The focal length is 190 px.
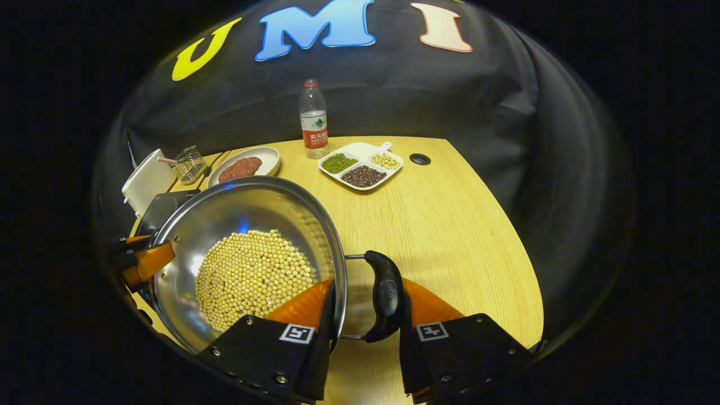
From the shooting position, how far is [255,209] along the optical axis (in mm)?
201

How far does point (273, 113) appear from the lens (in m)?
0.436

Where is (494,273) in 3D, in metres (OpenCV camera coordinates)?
(0.205, 0.116, 0.203)

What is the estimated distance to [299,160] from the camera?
1.410ft

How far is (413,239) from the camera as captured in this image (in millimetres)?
258

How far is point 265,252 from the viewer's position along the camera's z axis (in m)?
0.185

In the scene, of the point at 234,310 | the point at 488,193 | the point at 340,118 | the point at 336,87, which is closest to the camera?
the point at 234,310

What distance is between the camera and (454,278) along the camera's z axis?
0.208m

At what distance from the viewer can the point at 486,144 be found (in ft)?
1.598

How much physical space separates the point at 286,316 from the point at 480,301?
0.242 meters

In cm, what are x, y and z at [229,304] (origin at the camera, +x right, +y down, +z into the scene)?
(-14.9, 12.5, 13.4)

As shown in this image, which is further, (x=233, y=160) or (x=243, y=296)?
(x=233, y=160)

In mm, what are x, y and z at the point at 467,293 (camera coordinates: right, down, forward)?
(146, 134, 188)

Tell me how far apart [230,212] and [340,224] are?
16.8 cm

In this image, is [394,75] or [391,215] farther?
[394,75]

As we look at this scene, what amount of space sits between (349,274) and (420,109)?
517 mm

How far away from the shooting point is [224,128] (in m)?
0.433

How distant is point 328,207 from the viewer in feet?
1.023

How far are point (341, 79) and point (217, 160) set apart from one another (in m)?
0.501

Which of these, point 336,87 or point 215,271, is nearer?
point 215,271

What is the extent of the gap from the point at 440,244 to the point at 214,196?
1.090 ft

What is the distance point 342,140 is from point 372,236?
0.369m

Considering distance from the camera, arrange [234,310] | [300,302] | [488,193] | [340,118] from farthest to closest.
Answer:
1. [340,118]
2. [488,193]
3. [234,310]
4. [300,302]
